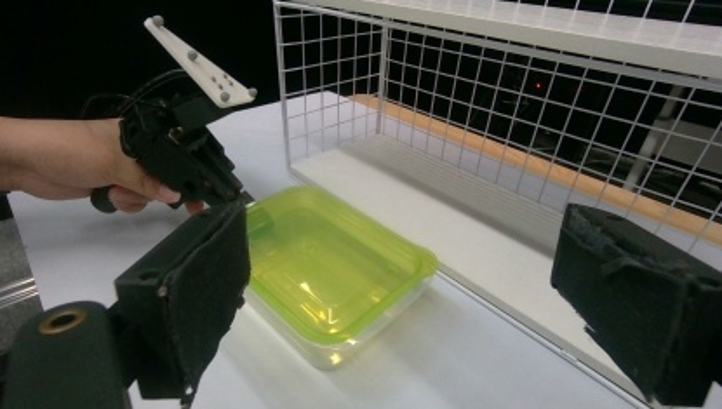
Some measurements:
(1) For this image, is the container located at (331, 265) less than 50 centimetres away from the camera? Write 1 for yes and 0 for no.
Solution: 1
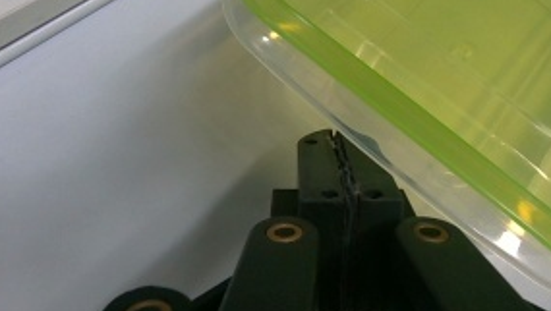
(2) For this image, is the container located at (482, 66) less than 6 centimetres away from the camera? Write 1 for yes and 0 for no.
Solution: 0
